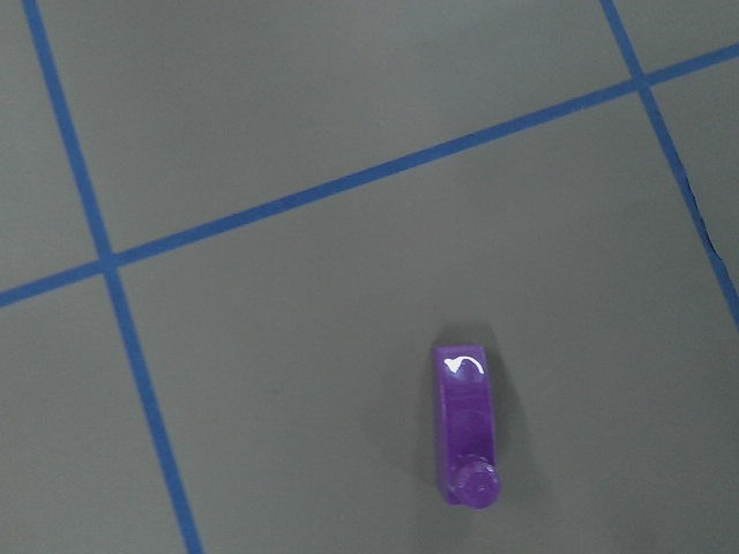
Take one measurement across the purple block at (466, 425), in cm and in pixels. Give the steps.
Actual size ≈ 9.5 cm
Opposite edges: (462, 345), (470, 506)
Size in the image = √((470 - 462)² + (506 - 345)²) = 161 px
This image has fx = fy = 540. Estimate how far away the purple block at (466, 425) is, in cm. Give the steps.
Distance from the camera = focal length × actual size / size in the image = 540 × 9.5 / 161 = 31.9 cm
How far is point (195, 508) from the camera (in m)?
0.348
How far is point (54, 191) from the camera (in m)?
0.364
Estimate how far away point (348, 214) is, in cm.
37.4
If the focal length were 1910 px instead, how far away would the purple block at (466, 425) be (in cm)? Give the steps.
Distance from the camera = focal length × actual size / size in the image = 1910 × 9.5 / 161 = 112.7 cm
